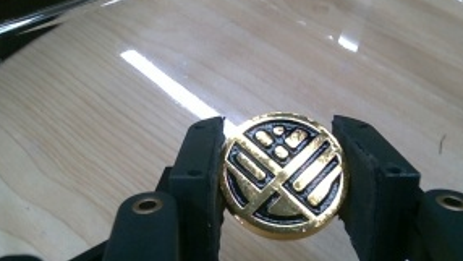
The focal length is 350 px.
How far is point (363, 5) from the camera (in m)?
0.206
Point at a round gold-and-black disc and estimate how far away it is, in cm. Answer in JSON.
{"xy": [284, 177], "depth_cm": 8.7}
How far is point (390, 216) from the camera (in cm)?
7.3
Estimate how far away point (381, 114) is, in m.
0.167
